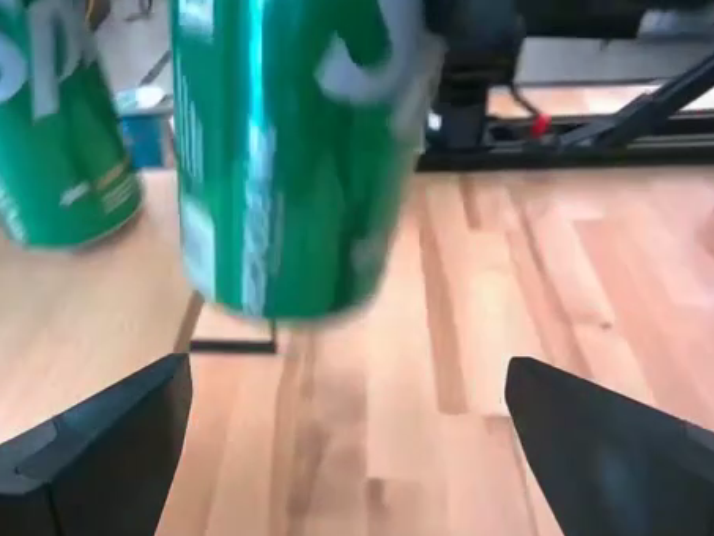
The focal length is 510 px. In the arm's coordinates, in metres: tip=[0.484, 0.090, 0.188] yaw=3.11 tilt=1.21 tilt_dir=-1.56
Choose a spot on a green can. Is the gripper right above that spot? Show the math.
Green can: pixel (304, 76)
Spot straight below the gripper: below the image
Gap right in the image: about -0.005 m
Gap up in the image: about 0.035 m
Image right, in the arm's axes = (cos(yaw), sin(yaw)) = (cos(3.11), sin(3.11)) = (-1.000, 0.032)
Image up, in the arm's axes = (-sin(yaw), cos(yaw)) = (-0.032, -1.000)
Move = gap right * image right + gap up * image up = -0.005 * (-1.000, 0.032) + 0.035 * (-0.032, -1.000) = (0.004, -0.035) m
Target = tip + move = (0.484, 0.090) + (0.004, -0.035) = (0.488, 0.055) m
Distance to move = sqrt(0.004^2 + (-0.035)^2) = 0.035 m
Lined up (within 0.02 m)? 0.035 >= 0.02, so no
